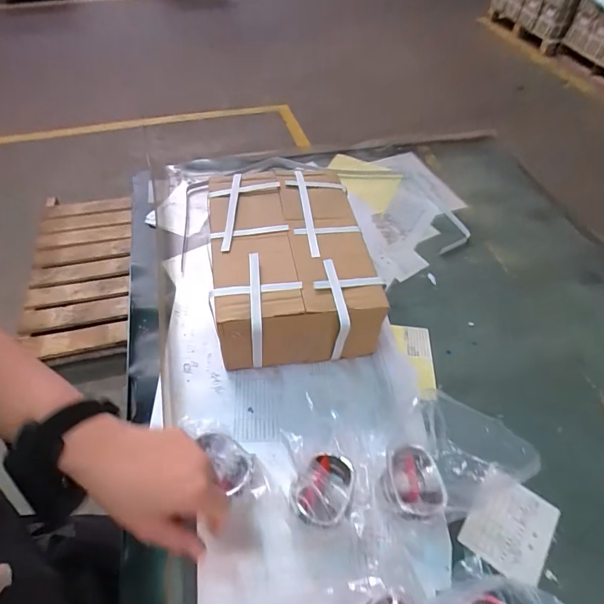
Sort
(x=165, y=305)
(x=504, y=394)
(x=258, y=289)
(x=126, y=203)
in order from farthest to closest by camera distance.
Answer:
(x=126, y=203), (x=165, y=305), (x=504, y=394), (x=258, y=289)

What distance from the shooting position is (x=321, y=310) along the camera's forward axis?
0.499m

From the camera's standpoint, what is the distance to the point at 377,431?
503 millimetres

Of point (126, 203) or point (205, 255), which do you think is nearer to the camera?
point (205, 255)

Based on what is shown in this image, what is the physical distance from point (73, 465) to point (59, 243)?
5.742 feet

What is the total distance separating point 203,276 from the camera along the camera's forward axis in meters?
0.670

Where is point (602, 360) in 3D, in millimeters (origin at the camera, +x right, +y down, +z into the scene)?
(431, 86, 598)

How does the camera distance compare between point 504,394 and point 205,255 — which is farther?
point 205,255

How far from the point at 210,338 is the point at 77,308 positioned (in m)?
1.092

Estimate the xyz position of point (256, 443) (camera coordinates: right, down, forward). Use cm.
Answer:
(-5.7, 17.9, 50.1)

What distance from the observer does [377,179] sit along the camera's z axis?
86.1 centimetres

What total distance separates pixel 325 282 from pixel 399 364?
0.174 metres

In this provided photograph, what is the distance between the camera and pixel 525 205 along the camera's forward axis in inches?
32.14

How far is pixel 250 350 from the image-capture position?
538 millimetres

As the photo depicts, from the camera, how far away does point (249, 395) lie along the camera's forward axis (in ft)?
1.764

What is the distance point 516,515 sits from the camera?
468mm

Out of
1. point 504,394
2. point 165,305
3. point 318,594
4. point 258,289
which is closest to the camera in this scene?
point 318,594

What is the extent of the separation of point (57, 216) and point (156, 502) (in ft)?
6.438

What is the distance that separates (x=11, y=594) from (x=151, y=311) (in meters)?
0.470

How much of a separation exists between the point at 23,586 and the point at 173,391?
1.065ft

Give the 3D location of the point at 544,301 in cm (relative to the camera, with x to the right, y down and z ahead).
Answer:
(39.2, 0.0, 67.3)

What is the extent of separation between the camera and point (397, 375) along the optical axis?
570 mm
